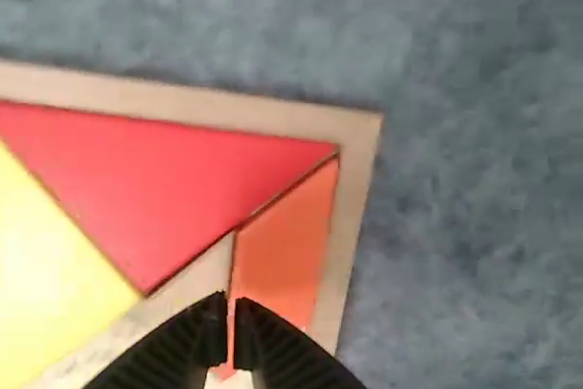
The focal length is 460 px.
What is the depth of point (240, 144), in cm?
12.4
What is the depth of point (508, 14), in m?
0.13
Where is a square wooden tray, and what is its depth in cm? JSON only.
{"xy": [357, 193], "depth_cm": 13.0}
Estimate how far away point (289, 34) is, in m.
0.13
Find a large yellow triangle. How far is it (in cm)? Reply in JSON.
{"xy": [21, 263], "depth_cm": 13.2}
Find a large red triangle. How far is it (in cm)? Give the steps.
Position in the image: (164, 183)
Edge pixels: (135, 286), (156, 120)
Size in pixels = sqrt((156 - 135)**2 + (286 - 120)**2) = 167 px
Physical size ~ 4.7 cm
Depth = focal length * physical size / size in pixels = 460 * 4.7 / 167 = 12.9 cm
